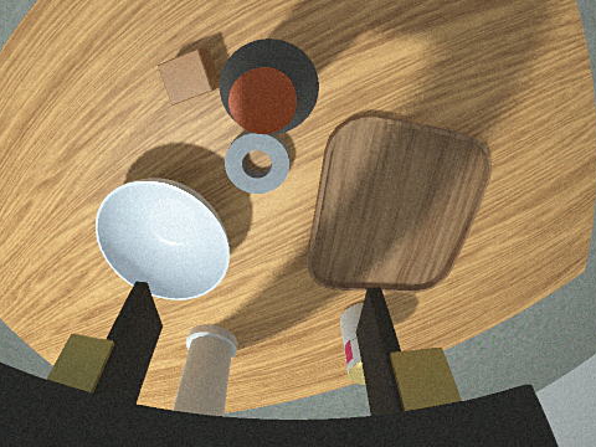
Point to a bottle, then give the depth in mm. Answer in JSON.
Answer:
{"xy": [268, 88], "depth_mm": 124}

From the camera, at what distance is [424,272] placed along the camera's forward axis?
434 millimetres

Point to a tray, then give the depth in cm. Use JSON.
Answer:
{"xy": [394, 204], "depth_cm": 37.2}

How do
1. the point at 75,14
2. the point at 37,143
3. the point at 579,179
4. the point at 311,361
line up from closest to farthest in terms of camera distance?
the point at 75,14 < the point at 37,143 < the point at 579,179 < the point at 311,361

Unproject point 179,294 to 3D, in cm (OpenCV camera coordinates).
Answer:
(-15.1, 9.2, 37.0)

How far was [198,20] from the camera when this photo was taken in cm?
25.5

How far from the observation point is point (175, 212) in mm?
366

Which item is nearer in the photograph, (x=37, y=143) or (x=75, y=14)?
(x=75, y=14)

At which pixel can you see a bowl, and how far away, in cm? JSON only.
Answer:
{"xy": [163, 239], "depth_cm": 38.6}

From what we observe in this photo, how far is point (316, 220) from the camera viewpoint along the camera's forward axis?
366 millimetres

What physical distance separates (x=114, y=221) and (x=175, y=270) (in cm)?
10.4

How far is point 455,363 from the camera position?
82.28 inches

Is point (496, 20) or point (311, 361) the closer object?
point (496, 20)

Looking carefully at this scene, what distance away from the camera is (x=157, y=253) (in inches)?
15.23

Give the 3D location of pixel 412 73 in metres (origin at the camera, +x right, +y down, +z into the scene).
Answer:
(0.126, -0.160, 0.293)

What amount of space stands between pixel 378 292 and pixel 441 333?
533 millimetres

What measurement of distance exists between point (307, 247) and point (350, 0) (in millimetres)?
300

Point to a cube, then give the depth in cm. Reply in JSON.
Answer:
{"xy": [189, 76], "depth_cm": 24.9}

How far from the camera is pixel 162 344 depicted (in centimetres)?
51.6

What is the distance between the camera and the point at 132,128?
310 millimetres

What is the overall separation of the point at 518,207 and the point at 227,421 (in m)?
0.49
